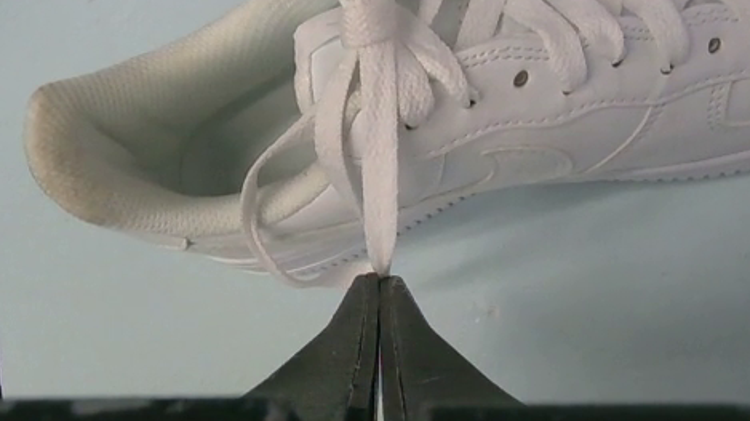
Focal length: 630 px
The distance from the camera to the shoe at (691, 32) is 14.9 cm.
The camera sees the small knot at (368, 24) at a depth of 13.4 cm.
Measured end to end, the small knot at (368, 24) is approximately 1.3 cm.
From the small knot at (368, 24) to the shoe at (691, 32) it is 7.9 cm.
